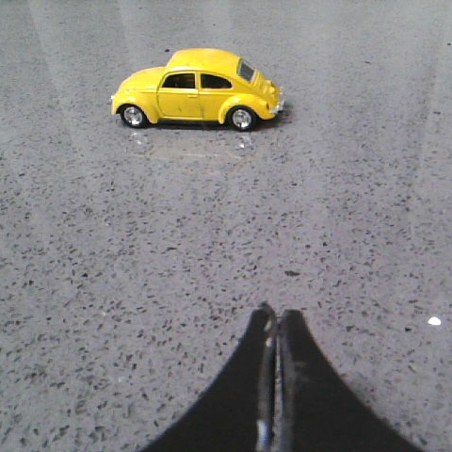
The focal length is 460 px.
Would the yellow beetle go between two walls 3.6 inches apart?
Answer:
Yes
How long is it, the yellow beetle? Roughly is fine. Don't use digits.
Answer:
Four inches
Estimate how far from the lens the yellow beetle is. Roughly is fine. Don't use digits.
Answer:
Eleven inches
